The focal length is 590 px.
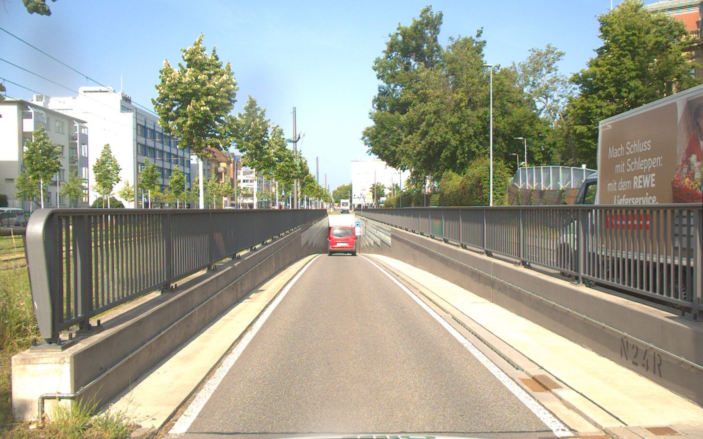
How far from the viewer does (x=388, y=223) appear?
37.1 metres

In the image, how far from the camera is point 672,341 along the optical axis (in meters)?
5.31

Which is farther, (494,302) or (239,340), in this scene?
(494,302)

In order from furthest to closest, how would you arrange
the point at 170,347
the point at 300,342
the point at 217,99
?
the point at 217,99 > the point at 300,342 > the point at 170,347

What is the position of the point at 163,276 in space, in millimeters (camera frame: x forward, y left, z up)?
(7187, 2353, -703)

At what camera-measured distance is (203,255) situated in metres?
9.44

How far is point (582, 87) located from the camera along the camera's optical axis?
47.7 metres

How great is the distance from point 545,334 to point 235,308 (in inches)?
201

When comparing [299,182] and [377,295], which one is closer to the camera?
[377,295]

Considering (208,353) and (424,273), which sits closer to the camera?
(208,353)

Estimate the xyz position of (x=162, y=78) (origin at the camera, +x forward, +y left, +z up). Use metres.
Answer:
(15.39, 5.09, 3.41)

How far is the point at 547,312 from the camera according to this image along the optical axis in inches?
333

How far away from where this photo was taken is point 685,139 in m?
7.87

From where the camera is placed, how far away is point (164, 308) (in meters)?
6.35

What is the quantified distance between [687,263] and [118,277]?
5.42 meters

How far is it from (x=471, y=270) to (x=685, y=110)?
615 centimetres

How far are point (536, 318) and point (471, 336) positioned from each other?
1.59 meters

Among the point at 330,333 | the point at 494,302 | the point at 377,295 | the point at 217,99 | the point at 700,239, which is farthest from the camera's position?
the point at 217,99

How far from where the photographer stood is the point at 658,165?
8493 mm

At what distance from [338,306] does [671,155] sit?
5.86 m

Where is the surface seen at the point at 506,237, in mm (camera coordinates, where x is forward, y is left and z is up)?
(11217, -2826, -392)

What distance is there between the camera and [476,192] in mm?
40870

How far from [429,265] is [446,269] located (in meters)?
2.84
